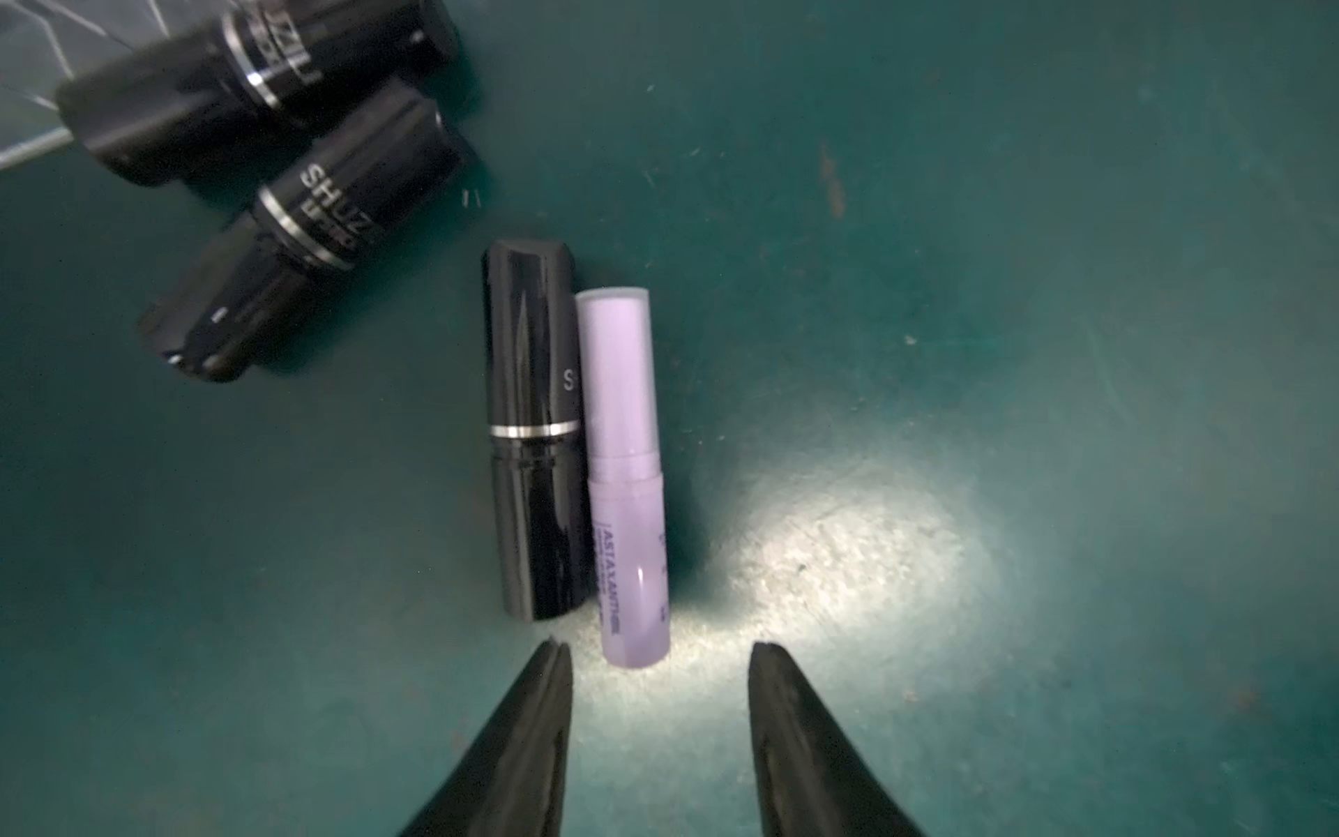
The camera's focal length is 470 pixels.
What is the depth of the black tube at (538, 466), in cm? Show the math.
Physical span ~ 7.8 cm
Edge pixels: (524, 241), (549, 617)
Span in pixels = sqrt((549 - 524)**2 + (617 - 241)**2) = 377 px
Distance = focal length * physical span / span in pixels = 470 * 7.8 / 377 = 9.7 cm
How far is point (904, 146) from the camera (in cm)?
11.3
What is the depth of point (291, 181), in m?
0.091
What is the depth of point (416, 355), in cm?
11.5
